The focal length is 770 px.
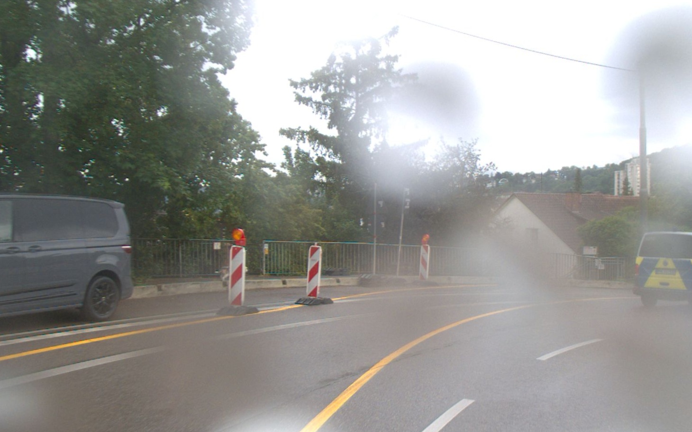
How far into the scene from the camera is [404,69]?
3627 centimetres

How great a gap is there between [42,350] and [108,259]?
2.78 m

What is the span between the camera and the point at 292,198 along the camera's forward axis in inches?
1043

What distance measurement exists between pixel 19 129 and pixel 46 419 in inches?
523

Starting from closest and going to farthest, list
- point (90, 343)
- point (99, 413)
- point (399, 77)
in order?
point (99, 413) → point (90, 343) → point (399, 77)

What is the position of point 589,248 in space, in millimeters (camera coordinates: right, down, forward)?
(10150, 1303, 31843)

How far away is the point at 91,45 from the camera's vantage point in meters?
17.5

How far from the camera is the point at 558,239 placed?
179 feet

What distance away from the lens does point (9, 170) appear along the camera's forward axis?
1612 centimetres

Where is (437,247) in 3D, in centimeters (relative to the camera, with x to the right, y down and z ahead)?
(334, 107, 2777)

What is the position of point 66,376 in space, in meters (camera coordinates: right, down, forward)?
(-2.87, 1.57, 7.84)

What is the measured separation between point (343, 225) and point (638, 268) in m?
11.9

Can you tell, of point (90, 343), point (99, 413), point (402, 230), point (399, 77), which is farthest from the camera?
point (399, 77)

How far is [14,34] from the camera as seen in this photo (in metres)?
14.6

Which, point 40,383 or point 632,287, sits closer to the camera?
point 40,383

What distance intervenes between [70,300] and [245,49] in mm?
7709

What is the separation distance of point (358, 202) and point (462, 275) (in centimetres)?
478

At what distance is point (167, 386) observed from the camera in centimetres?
761

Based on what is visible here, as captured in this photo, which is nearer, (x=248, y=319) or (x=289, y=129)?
(x=248, y=319)

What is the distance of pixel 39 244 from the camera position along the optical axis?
1096cm

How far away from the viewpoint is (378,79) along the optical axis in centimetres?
3492

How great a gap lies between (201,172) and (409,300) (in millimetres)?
5919

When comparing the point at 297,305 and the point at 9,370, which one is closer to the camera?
the point at 9,370
